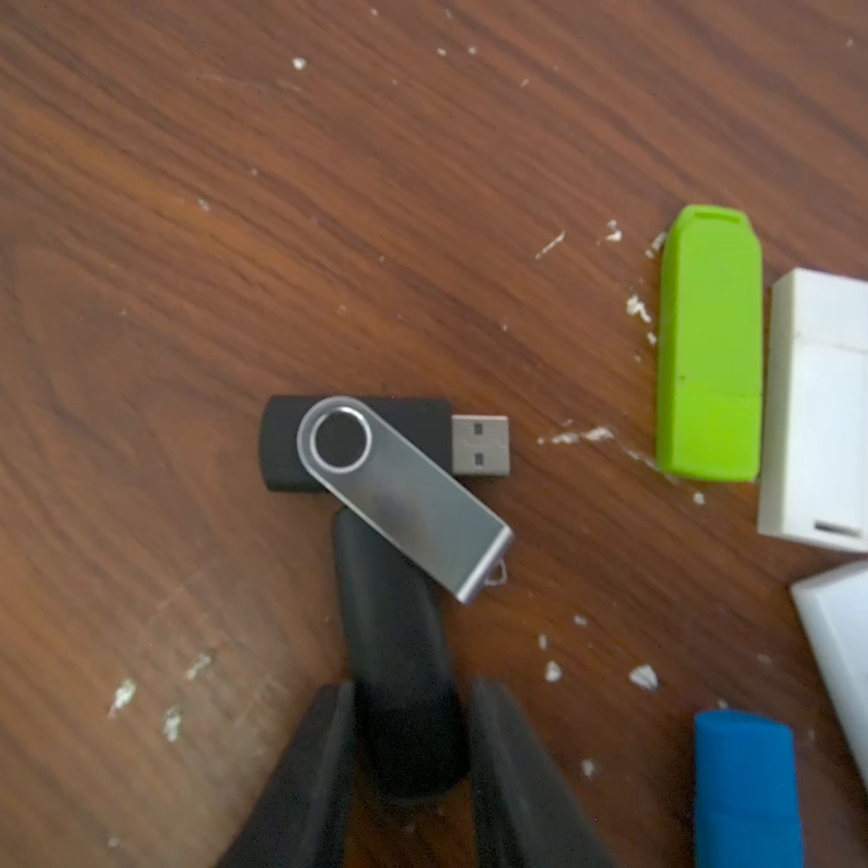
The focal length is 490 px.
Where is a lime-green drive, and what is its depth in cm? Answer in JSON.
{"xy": [712, 257], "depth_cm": 11.0}
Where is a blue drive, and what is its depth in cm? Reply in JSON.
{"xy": [746, 767], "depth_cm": 9.0}
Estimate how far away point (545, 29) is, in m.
0.133
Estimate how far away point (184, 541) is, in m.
0.105
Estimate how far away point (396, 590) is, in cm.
9.3
